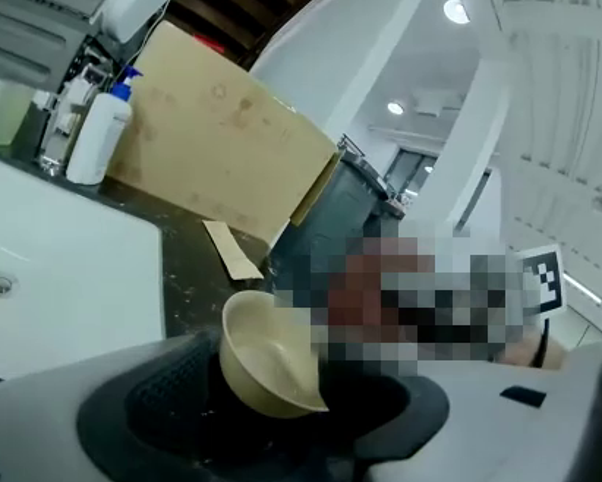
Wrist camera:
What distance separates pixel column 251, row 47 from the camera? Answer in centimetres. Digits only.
155.1
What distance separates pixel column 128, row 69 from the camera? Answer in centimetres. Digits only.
22.2
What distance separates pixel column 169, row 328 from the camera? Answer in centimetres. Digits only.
16.2
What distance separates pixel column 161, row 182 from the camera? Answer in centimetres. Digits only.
41.1
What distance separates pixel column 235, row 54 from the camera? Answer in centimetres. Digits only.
169.1
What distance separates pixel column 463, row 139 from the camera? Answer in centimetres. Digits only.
121.2
